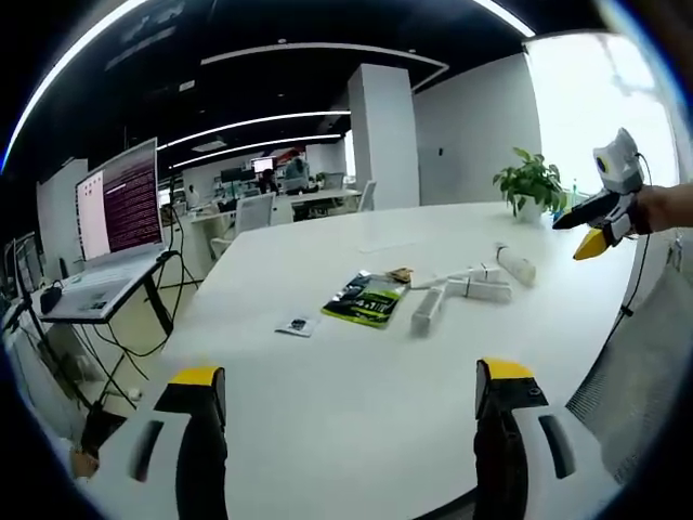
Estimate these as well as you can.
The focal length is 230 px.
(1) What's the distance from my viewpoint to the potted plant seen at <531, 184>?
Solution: around 736 millimeters
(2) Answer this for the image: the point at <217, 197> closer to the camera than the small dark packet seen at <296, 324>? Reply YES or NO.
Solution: NO
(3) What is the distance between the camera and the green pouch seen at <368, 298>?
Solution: around 398 millimeters
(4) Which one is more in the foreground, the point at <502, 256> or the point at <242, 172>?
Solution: the point at <502, 256>
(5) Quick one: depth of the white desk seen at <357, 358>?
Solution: around 274 millimeters
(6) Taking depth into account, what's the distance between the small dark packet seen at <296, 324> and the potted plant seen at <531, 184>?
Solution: around 1055 millimeters
